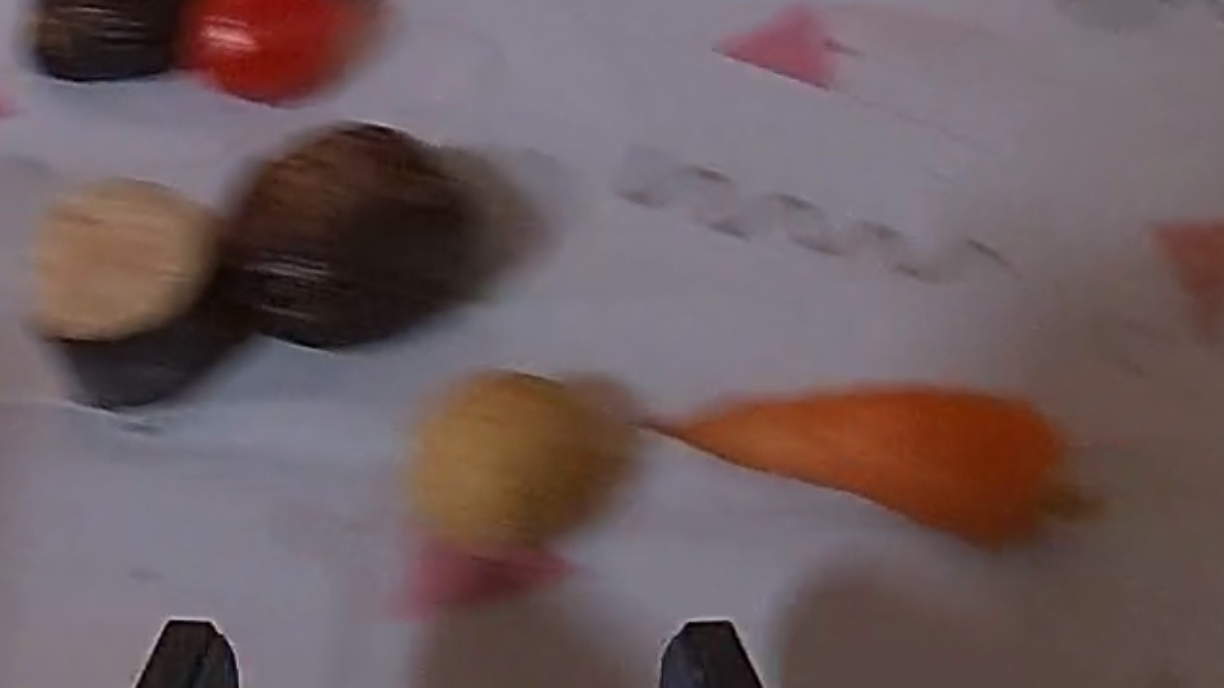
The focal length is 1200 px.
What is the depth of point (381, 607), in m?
0.162
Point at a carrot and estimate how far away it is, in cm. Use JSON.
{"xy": [961, 462], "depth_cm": 14.5}
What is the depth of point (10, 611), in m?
0.168
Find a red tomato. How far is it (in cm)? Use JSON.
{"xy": [260, 31], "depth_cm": 22.6}
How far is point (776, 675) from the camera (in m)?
0.146
